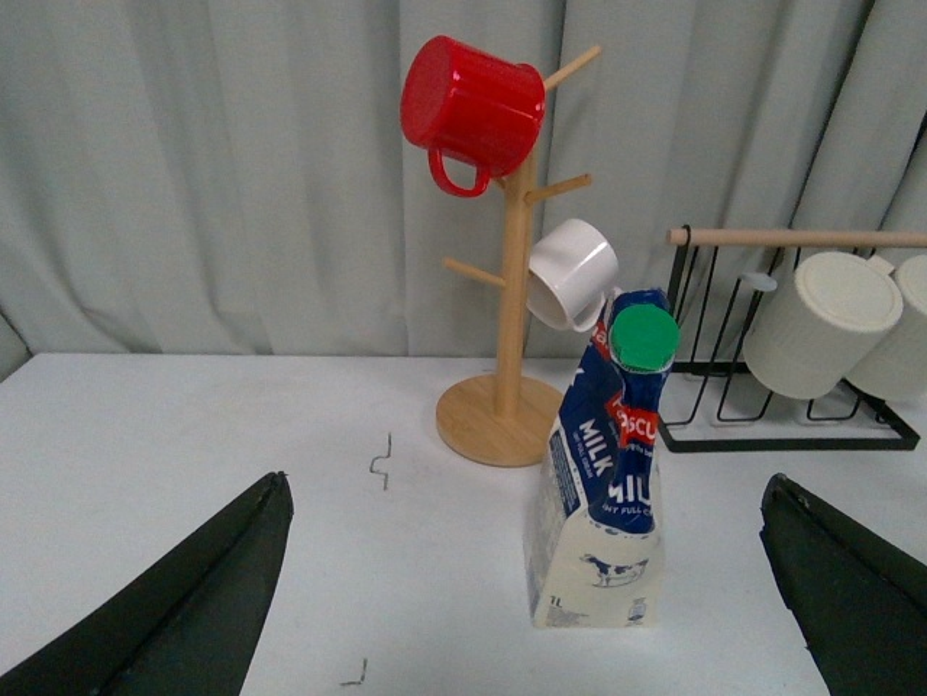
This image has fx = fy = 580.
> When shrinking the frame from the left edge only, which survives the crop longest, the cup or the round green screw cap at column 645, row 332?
the round green screw cap
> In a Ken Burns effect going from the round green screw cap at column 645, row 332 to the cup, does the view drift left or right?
left
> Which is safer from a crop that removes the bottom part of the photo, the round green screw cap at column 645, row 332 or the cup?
the cup
